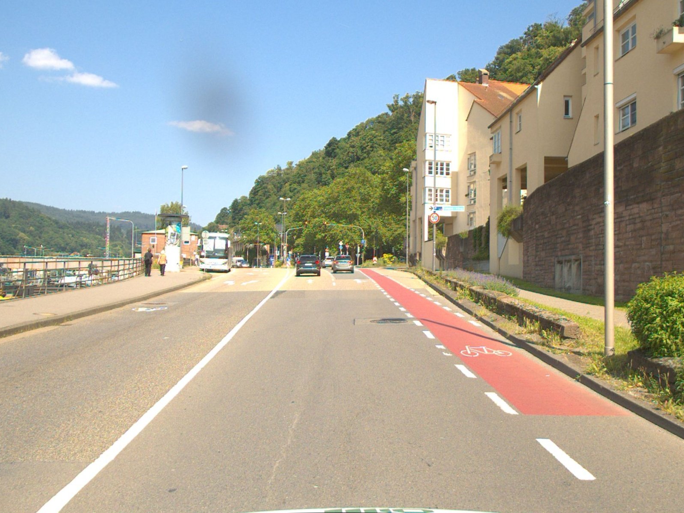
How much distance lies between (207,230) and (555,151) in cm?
2782

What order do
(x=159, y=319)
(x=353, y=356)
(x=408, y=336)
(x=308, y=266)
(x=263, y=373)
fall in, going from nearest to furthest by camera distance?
(x=263, y=373) → (x=353, y=356) → (x=408, y=336) → (x=159, y=319) → (x=308, y=266)

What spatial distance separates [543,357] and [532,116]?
2804 centimetres

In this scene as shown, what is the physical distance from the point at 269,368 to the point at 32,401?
296 cm

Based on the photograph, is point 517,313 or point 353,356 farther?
point 517,313

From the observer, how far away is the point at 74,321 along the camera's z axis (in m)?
16.6

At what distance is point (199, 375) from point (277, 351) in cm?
231

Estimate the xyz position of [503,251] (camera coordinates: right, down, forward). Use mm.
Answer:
(8944, -265, 38240)

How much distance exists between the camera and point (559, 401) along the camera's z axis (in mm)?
7331

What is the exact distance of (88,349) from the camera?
11398 millimetres

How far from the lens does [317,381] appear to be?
27.6 feet

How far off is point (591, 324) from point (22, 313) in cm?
1275

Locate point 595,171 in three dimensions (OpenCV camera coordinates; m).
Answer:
(7.60, -2.42, 20.67)

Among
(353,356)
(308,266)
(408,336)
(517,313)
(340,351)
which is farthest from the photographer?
(308,266)

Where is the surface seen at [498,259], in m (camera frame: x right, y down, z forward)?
(9.77, 0.15, 43.09)

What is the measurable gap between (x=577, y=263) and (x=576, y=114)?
15.3 meters

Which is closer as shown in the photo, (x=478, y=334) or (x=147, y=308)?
(x=478, y=334)

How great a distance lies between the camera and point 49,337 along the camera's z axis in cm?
1320

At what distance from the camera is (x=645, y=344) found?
809 centimetres

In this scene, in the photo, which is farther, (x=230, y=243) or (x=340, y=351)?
(x=230, y=243)

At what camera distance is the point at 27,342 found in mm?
12532

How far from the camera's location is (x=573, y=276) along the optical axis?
23.2 meters

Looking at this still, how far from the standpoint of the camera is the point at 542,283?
26.8 metres
